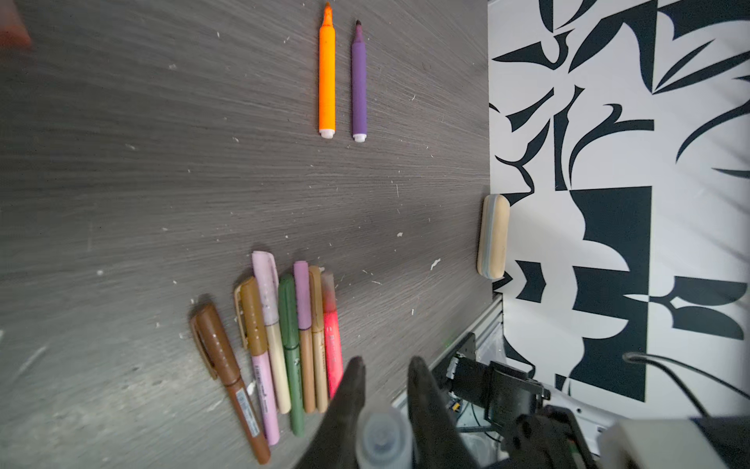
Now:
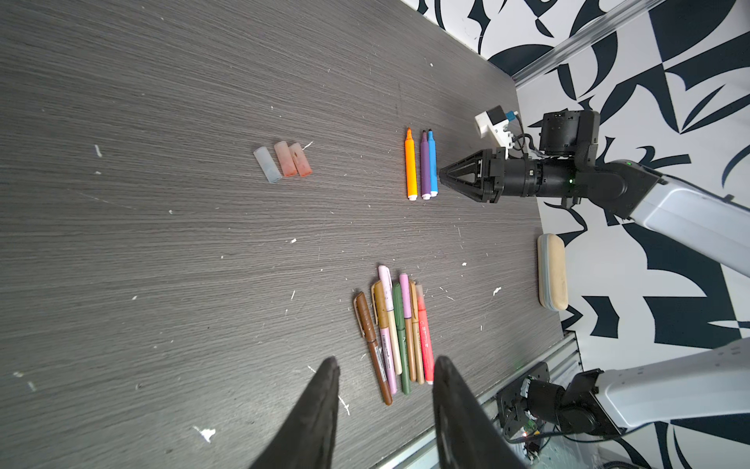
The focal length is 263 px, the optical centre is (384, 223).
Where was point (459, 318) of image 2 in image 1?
[385, 307]
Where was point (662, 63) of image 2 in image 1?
[657, 0]
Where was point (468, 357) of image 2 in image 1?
[393, 352]
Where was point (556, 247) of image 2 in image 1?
[501, 209]
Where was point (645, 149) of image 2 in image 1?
[612, 107]
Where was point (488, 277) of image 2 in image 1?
[427, 248]
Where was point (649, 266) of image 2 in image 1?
[585, 237]
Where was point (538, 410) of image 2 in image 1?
[462, 389]
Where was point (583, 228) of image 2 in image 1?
[530, 189]
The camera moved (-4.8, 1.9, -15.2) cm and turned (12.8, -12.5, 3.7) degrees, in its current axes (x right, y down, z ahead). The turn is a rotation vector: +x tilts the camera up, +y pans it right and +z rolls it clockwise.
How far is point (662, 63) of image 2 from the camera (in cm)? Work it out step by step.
Same point in image 1: (657, 0)
Lens distortion: small, but non-square pixels can throw off triangulation
Estimated depth ~ 59.8 cm
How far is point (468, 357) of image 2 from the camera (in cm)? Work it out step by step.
Same point in image 1: (393, 352)
Lens distortion: small, but non-square pixels can throw off triangulation
Estimated depth ~ 45.3 cm
